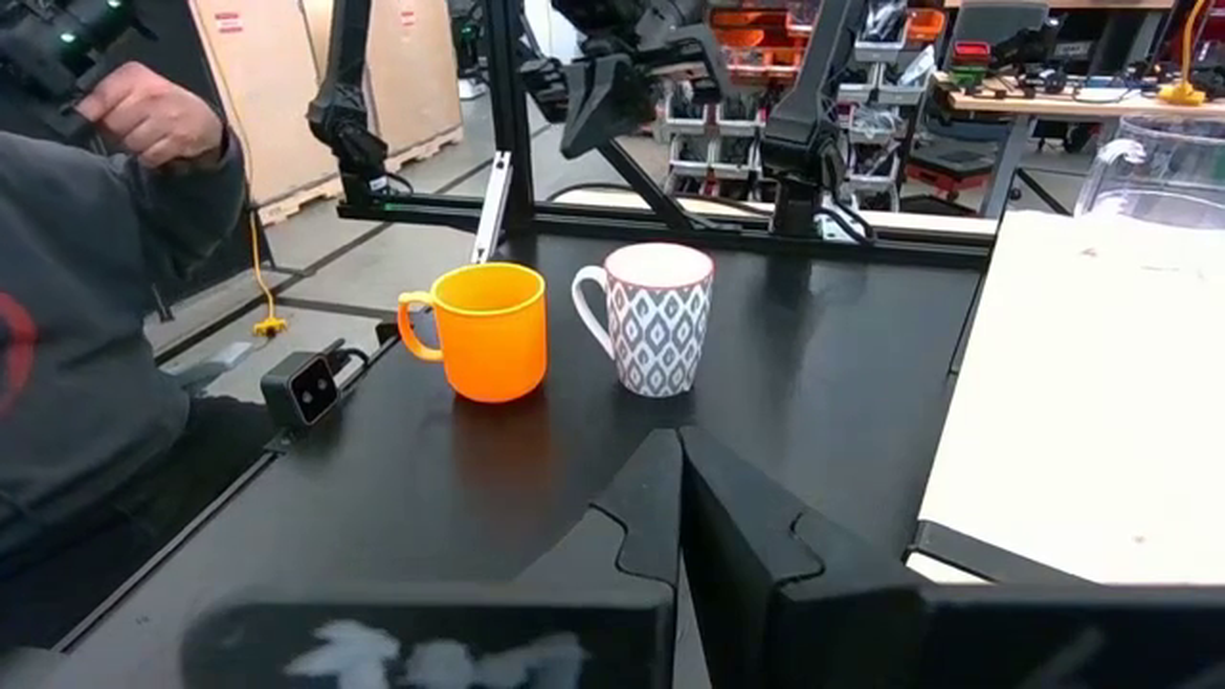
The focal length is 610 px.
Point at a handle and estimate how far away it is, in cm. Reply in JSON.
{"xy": [594, 274], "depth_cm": 48.3}
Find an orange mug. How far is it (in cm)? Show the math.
Pixel: (487, 297)
Opposite edges: (472, 266), (472, 399)
Apparent size = 399 − 266 = 133 px
True size ≈ 10.5 cm
Distance = focal length × true size ÷ apparent size = 610 × 10.5 ÷ 133 = 48.2 cm
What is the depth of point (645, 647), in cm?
3.4
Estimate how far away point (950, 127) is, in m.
2.54
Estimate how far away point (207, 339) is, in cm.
223.7
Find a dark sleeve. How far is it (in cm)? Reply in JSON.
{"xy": [188, 200], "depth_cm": 60.7}
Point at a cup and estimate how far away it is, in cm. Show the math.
Pixel: (653, 278)
Opposite edges: (630, 389), (646, 244)
Apparent size = √((646 − 630)² + (389 − 244)²) = 146 px
True size ≈ 11.6 cm
Distance = focal length × true size ÷ apparent size = 610 × 11.6 ÷ 146 = 48.5 cm
